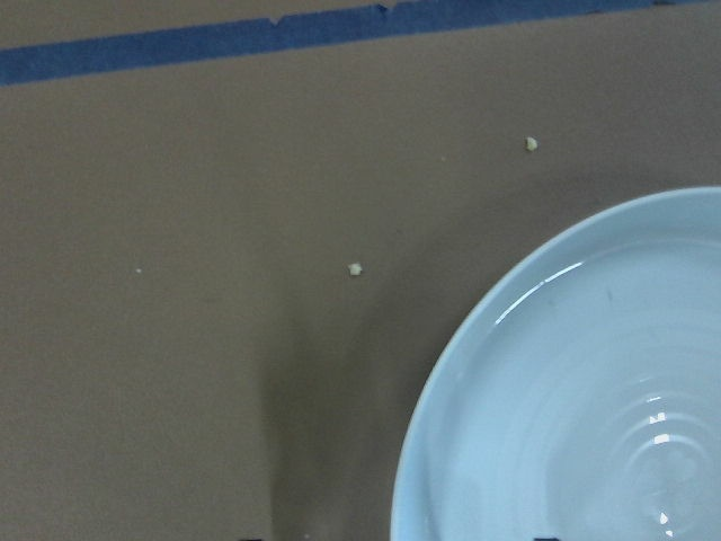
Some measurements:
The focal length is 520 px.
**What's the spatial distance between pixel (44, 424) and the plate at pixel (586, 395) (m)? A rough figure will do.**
approx. 0.16m

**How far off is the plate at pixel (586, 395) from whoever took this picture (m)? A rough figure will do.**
approx. 0.16m

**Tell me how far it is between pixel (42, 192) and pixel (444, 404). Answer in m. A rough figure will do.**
approx. 0.13m

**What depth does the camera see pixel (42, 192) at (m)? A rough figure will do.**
approx. 0.14m

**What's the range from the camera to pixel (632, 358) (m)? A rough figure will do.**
approx. 0.16m

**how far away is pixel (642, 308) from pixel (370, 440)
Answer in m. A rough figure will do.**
approx. 0.09m

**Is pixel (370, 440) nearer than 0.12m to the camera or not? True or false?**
false

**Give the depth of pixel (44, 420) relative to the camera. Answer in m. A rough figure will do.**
approx. 0.14m

